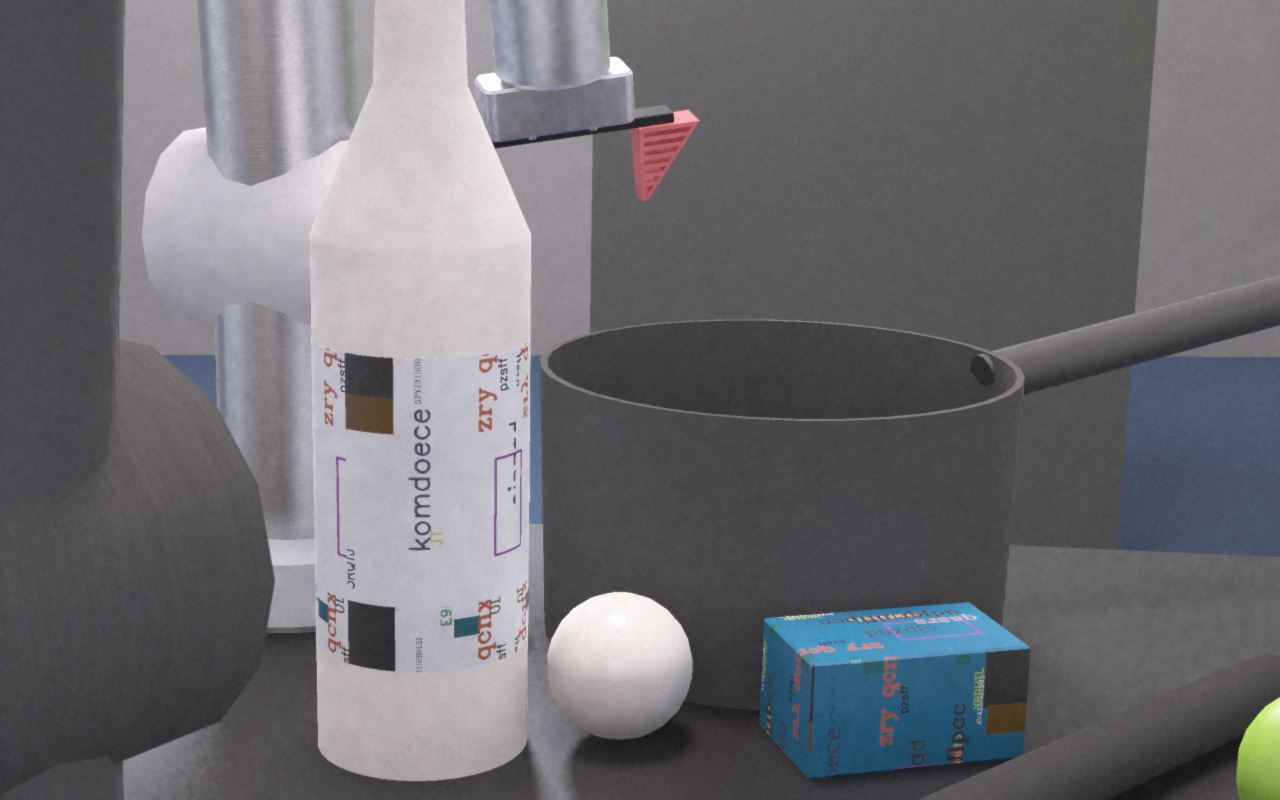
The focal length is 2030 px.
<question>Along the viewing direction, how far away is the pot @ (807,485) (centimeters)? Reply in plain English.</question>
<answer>The pot @ (807,485) sits about 75.4 centimeters away.</answer>
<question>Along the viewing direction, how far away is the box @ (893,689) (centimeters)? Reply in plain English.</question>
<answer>The box @ (893,689) sits about 71.5 centimeters away.</answer>
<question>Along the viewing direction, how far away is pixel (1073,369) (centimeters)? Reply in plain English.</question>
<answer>Pixel (1073,369) sits about 88.2 centimeters away.</answer>
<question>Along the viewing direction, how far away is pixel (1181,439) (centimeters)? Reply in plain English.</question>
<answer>Pixel (1181,439) sits about 379.4 centimeters away.</answer>
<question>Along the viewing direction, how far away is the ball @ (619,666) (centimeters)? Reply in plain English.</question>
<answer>The ball @ (619,666) sits about 71.8 centimeters away.</answer>
